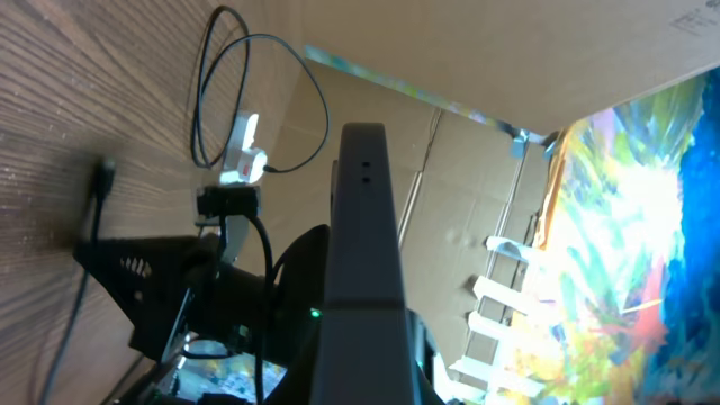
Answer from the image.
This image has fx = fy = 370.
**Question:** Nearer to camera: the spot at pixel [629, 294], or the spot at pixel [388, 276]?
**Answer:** spot at pixel [388, 276]

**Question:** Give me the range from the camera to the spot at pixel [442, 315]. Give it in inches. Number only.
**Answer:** 44.6

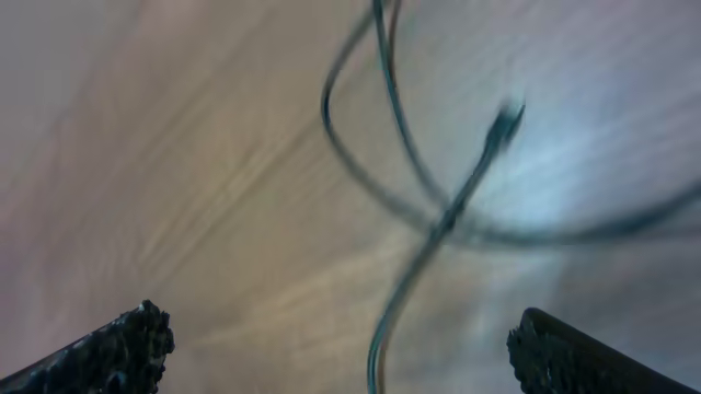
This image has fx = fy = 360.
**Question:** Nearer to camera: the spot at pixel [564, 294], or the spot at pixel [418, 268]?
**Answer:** spot at pixel [564, 294]

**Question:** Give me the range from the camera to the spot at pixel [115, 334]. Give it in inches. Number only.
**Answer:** 2.9

